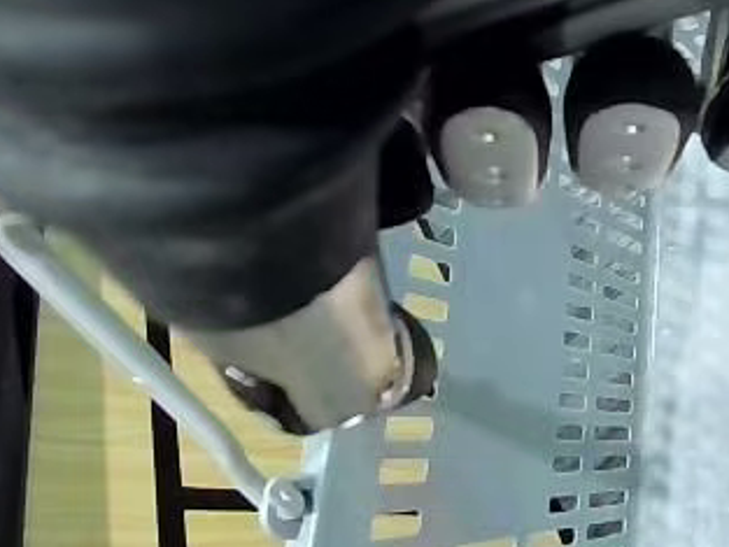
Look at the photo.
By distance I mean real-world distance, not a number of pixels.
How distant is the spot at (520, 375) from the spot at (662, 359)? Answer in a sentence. From the spot at (662, 359) to the spot at (520, 375) it is 87 mm.
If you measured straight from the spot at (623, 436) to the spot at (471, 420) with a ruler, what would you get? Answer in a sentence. Between the spot at (623, 436) and the spot at (471, 420), the distance is 96 mm.
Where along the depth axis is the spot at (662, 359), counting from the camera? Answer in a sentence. The spot at (662, 359) lies at roughly 309 mm from the camera.
